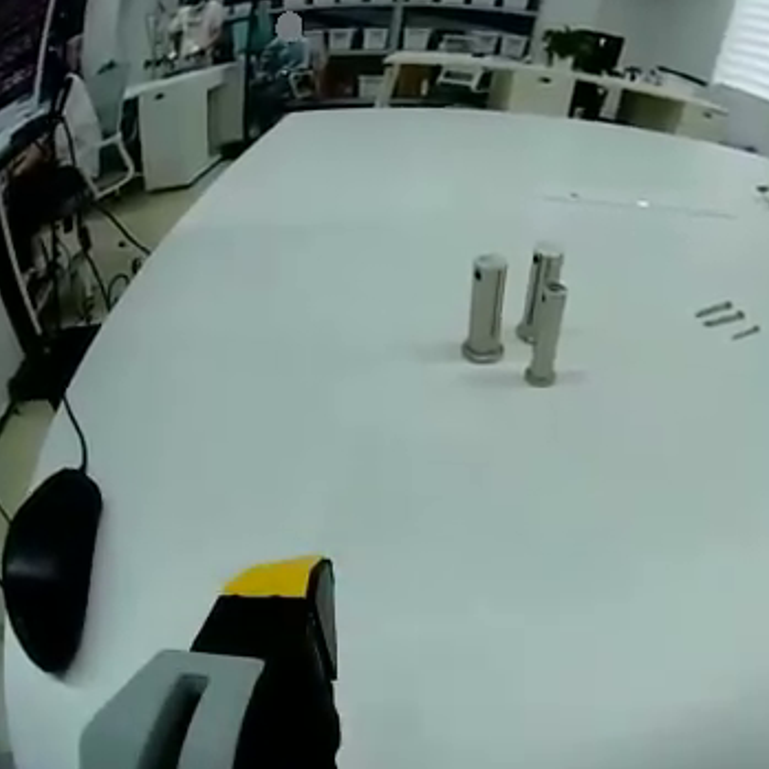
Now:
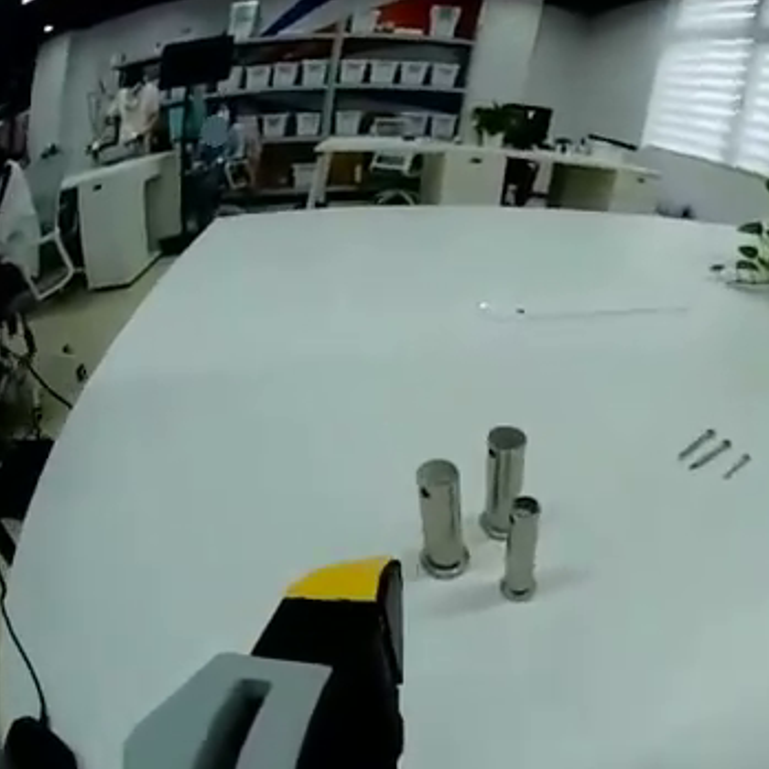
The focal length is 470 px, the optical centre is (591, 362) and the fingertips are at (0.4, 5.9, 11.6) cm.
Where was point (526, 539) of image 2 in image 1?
[549, 327]
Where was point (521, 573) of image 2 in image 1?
[543, 362]
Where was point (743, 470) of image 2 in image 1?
[752, 337]
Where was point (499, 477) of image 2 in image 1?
[538, 283]
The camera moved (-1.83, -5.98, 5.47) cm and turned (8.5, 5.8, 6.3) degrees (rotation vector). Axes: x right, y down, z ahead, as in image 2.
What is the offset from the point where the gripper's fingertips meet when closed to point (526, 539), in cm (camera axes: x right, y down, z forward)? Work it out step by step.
Same point in image 1: (549, 327)
Lens distortion: too large to triangulate
Estimated depth ≈ 19.3 cm
Right of the camera ≈ -2.8 cm
Down from the camera ≈ 7.7 cm
Offset = (right, down, depth) − fingertips = (-2.8, 7.7, 19.3) − (0.4, 5.9, 11.6) = (-3.2, 1.8, 7.7) cm
Would closing now pinch that exact spot? no
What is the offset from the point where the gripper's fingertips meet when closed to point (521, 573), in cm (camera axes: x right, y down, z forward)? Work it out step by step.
Same point in image 1: (543, 362)
Lens distortion: too large to triangulate
Estimated depth ≈ 20.7 cm
Right of the camera ≈ -3.4 cm
Down from the camera ≈ 10.1 cm
Offset = (right, down, depth) − fingertips = (-3.4, 10.1, 20.7) − (0.4, 5.9, 11.6) = (-3.8, 4.2, 9.1) cm
Would closing now pinch that exact spot? no
